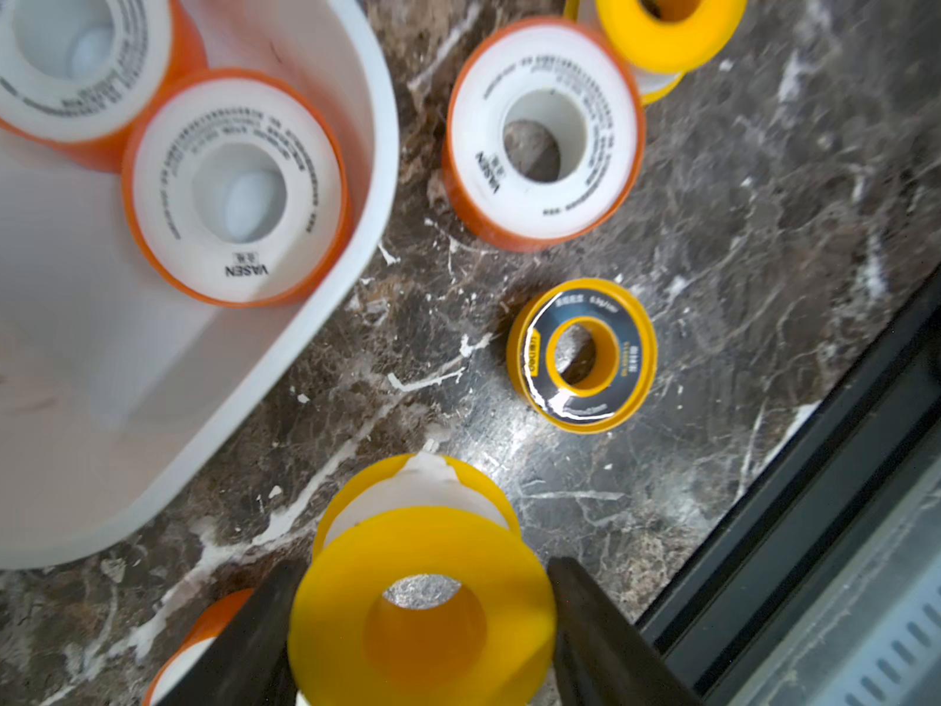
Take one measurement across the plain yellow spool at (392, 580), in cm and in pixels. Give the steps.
Physical size ≈ 5.1 cm
Opposite edges: (302, 580), (548, 580)
Size in the image = 548 − 302 = 246 px
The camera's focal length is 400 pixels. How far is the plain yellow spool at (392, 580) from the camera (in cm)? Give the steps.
Distance = focal length × physical size ÷ size in the image = 400 × 5.1 ÷ 246 = 8.3 cm
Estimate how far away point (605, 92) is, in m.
0.14
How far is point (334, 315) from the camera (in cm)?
16.2
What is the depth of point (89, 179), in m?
0.15
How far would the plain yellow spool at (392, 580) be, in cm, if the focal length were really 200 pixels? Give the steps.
Distance = focal length × physical size ÷ size in the image = 200 × 5.1 ÷ 246 = 4.1 cm
